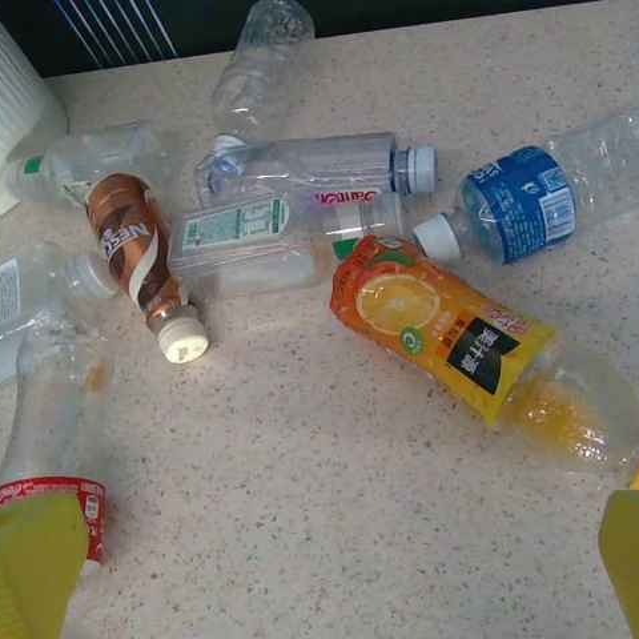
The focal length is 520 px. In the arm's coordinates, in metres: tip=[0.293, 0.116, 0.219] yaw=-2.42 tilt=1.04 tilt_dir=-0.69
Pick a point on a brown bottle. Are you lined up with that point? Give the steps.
Brown bottle: at (132, 260)
Where the gripper would land if lowered straight down: (443, 601)
Gap right in the image ≈ -0.192 m
Gap up in the image ≈ 0.217 m
Image right, in the arm's axes = (cos(yaw), sin(yaw)) = (cos(-2.42), sin(-2.42)) = (-0.751, -0.661)
Image up, in the arm's axes = (-sin(yaw), cos(yaw)) = (0.661, -0.751)
Move = gap right × image right + gap up × image up = -0.192 × (-0.751, -0.661) + 0.217 × (0.661, -0.751) = (0.288, -0.036) m
New position = tip + move = (0.293, 0.116) + (0.288, -0.036) = (0.581, 0.080) m
Length of the move = √(0.288² + (-0.036)²) = 0.290 m
Lined up (within 0.02 m)? 0.290 ≥ 0.02, so no
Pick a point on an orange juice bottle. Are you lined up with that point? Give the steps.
Orange juice bottle: at (465, 346)
Where the gripper would land if lowered straight down: (443, 601)
Gap right in the image ≈ 0.028 m
Gap up in the image ≈ 0.112 m
Image right, in the arm's axes = (cos(yaw), sin(yaw)) = (cos(-2.42), sin(-2.42)) = (-0.751, -0.661)
Image up, in the arm's axes = (-sin(yaw), cos(yaw)) = (0.661, -0.751)
Move = gap right × image right + gap up × image up = 0.028 × (-0.751, -0.661) + 0.112 × (0.661, -0.751) = (0.053, -0.103) m
New position = tip + move = (0.293, 0.116) + (0.053, -0.103) = (0.346, 0.013) m
Length of the move = √(0.053² + (-0.103)²) = 0.116 m
Lined up (within 0.02 m)? 0.116 ≥ 0.02, so no
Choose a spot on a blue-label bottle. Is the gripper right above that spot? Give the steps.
Blue-label bottle: at (531, 200)
Where the gripper would land if lowered straight down: (443, 601)
Gap right in the image ≈ 0.077 m
Gap up in the image ≈ 0.198 m
Image right, in the arm's axes = (cos(yaw), sin(yaw)) = (cos(-2.42), sin(-2.42)) = (-0.751, -0.661)
Image up, in the arm's axes = (-sin(yaw), cos(yaw)) = (0.661, -0.751)
Move = gap right × image right + gap up × image up = 0.077 × (-0.751, -0.661) + 0.198 × (0.661, -0.751) = (0.073, -0.200) m
New position = tip + move = (0.293, 0.116) + (0.073, -0.200) = (0.366, -0.084) m
Length of the move = √(0.073² + (-0.200)²) = 0.213 m
Lined up (within 0.02 m)? 0.213 ≥ 0.02, so no
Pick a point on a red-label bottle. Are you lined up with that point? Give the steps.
Red-label bottle: at (52, 413)
Where the gripper would land if lowered straight down: (443, 601)
Gap right in the image ≈ -0.224 m
Gap up in the image ≈ 0.104 m
Image right, in the arm's axes = (cos(yaw), sin(yaw)) = (cos(-2.42), sin(-2.42)) = (-0.751, -0.661)
Image up, in the arm's axes = (-sin(yaw), cos(yaw)) = (0.661, -0.751)
Move = gap right × image right + gap up × image up = -0.224 × (-0.751, -0.661) + 0.104 × (0.661, -0.751) = (0.237, 0.070) m
New position = tip + move = (0.293, 0.116) + (0.237, 0.070) = (0.530, 0.186) m
Length of the move = √(0.237² + 0.070²) = 0.247 m
Lined up (within 0.02 m)? 0.247 ≥ 0.02, so no
